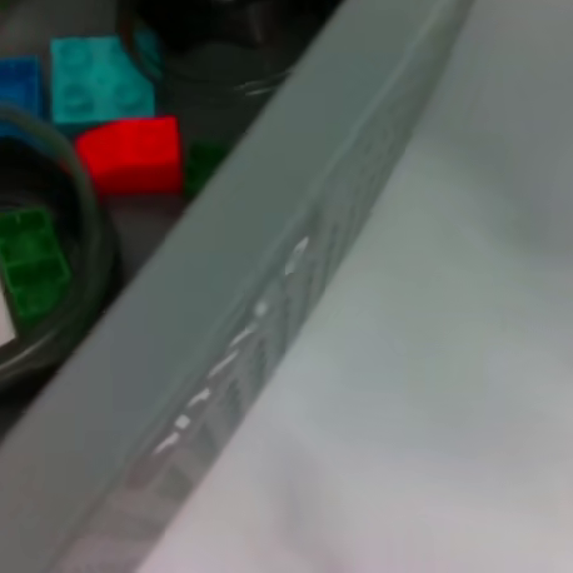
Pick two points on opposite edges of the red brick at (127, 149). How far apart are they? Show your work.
Physical size: about 2.3 cm
Endpoints: (125, 119), (130, 194)
Size in the image = sqrt((130 - 125)^2 + (194 - 119)^2) = 75 px
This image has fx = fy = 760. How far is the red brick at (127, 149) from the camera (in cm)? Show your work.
Depth = focal length * physical size / size in the image = 760 * 2.3 / 75 = 23.3 cm
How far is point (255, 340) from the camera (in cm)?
14.9
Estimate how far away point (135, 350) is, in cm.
7.5
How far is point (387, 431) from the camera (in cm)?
22.6
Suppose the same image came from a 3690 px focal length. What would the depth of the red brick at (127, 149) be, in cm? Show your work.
Depth = focal length * physical size / size in the image = 3690 * 2.3 / 75 = 113.2 cm
